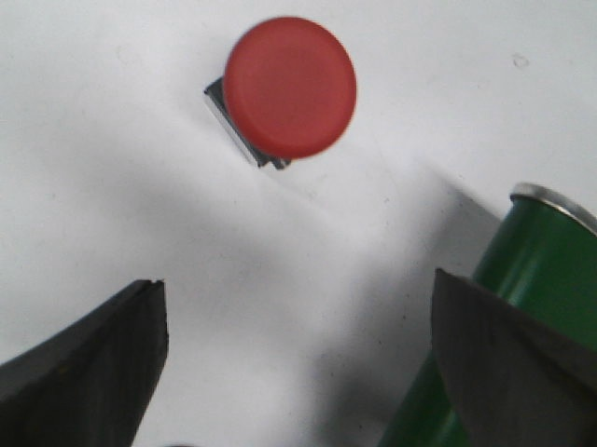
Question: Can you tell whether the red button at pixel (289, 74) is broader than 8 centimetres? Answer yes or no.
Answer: no

